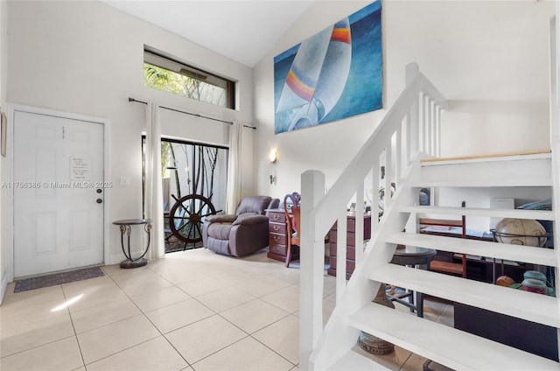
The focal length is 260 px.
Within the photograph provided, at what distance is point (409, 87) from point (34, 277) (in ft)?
14.8

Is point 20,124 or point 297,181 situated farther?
point 297,181

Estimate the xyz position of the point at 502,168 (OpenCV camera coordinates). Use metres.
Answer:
(1.45, -0.11, 1.68)

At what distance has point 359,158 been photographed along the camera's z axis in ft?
4.74

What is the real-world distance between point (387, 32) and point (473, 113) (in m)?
1.58

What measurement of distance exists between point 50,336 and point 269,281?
1915mm

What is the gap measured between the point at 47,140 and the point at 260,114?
339 centimetres

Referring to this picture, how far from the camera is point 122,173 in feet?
12.4

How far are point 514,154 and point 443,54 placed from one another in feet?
6.44

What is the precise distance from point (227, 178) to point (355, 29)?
3.30 meters

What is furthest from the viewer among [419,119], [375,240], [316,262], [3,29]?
[3,29]

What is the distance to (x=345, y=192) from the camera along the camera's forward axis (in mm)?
1342

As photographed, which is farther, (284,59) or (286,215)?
(284,59)

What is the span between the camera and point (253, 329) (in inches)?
77.1

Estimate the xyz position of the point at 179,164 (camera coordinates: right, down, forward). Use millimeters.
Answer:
(-1796, -384, 4617)

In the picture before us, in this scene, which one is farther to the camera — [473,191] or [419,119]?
[473,191]

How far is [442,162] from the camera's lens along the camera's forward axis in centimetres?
196

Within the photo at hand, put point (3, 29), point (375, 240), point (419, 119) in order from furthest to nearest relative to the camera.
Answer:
1. point (3, 29)
2. point (419, 119)
3. point (375, 240)

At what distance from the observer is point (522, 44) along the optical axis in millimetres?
2516

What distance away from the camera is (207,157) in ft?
16.2

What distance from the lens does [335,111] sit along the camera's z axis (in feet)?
13.1

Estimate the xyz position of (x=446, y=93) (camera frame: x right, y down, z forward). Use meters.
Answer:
(1.92, -1.07, 2.97)

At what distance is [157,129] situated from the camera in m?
3.99
